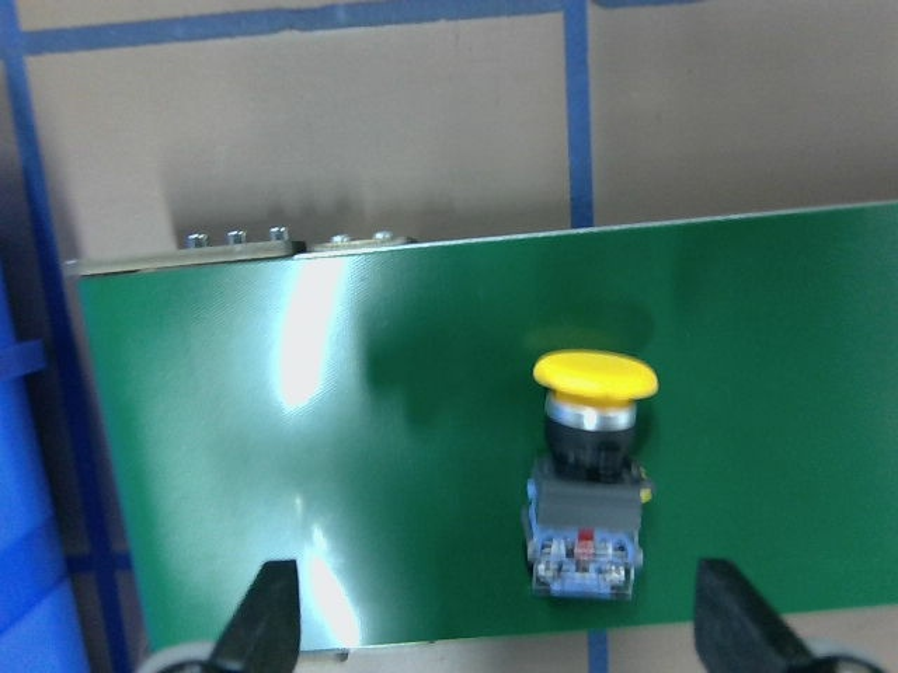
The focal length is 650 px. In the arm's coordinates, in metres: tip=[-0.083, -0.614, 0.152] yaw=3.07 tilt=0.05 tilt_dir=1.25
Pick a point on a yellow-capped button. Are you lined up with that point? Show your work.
Yellow-capped button: pixel (584, 377)
Where the gripper would land: (488, 461)
Gap right in the image ≈ 0.031 m
Gap up in the image ≈ 0.036 m
Image right, in the arm's axes = (cos(yaw), sin(yaw)) = (cos(3.07), sin(3.07)) = (-0.997, 0.072)
Image up, in the arm's axes = (-sin(yaw), cos(yaw)) = (-0.072, -0.997)
Move = gap right × image right + gap up × image up = 0.031 × (-0.997, 0.072) + 0.036 × (-0.072, -0.997) = (-0.033, -0.034) m
New position = tip + move = (-0.083, -0.614) + (-0.033, -0.034) = (-0.116, -0.648) m
Distance to move = √((-0.033)² + (-0.034)²) = 0.047 m
Lined up (within 0.02 m)? 0.047 ≥ 0.02, so no
